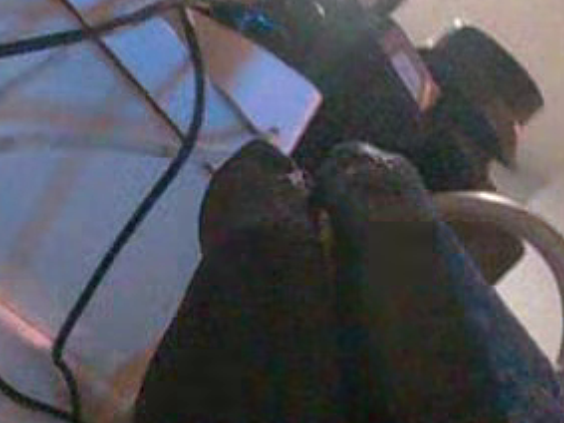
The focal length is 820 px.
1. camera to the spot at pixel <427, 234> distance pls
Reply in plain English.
The spot at pixel <427, 234> appears at a camera distance of 7.6 cm.
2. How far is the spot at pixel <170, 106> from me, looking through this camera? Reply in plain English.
The depth of the spot at pixel <170, 106> is 48.9 cm.
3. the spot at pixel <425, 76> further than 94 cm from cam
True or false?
false
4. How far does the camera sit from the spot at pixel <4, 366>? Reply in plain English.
Looking through the camera, the spot at pixel <4, 366> is about 52.4 cm away.
